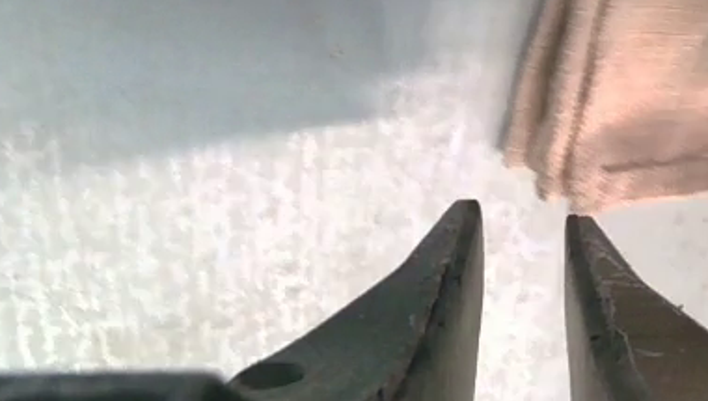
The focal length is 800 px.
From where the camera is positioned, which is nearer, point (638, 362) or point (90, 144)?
point (638, 362)

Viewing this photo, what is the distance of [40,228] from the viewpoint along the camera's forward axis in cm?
14.6

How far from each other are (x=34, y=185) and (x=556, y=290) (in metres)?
0.13

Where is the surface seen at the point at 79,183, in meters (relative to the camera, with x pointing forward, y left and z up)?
(0.144, 0.044, 0.003)

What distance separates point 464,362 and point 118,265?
6.8 cm

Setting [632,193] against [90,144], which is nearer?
[90,144]

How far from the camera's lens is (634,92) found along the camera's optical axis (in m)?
0.18

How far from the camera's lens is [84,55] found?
0.13 meters

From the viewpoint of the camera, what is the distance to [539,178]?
0.605ft

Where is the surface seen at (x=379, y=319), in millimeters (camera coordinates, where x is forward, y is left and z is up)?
(96, -3, -14)

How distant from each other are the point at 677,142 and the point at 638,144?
16 mm

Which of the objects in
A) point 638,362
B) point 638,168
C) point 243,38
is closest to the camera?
point 638,362

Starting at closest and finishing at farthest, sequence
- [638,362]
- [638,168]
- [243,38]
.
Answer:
[638,362], [243,38], [638,168]

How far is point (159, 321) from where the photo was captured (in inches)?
6.63

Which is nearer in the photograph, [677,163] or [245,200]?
[245,200]

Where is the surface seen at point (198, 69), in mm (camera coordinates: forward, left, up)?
(140, 25, 22)

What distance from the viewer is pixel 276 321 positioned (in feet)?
0.59

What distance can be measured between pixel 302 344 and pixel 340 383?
0.02 m

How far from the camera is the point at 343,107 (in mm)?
155

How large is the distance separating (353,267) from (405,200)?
0.02 m

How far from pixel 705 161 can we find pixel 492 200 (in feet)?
0.21

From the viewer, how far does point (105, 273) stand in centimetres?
15.7

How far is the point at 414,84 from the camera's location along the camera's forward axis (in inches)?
6.25
